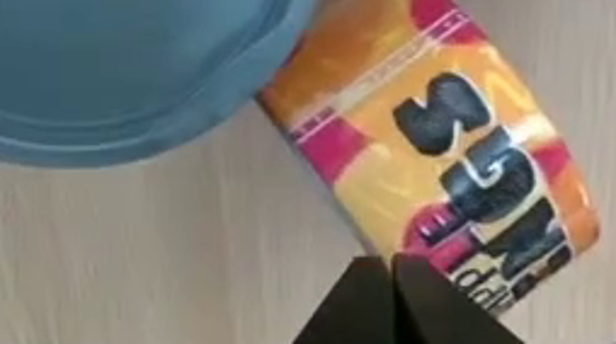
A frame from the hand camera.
The small orange-and-pink can at x=398, y=98 — real length? A rough figure will do. Reply in plain English.
Probably 55 millimeters.
Width across the small orange-and-pink can at x=398, y=98, please. A rough figure will do. Reply in plain English.
32 millimeters
